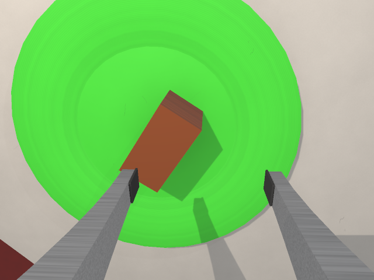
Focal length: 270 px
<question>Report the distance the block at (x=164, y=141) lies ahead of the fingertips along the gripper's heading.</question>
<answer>The block at (x=164, y=141): 5.5 cm.</answer>
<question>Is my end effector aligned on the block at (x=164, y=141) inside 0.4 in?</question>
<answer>no</answer>
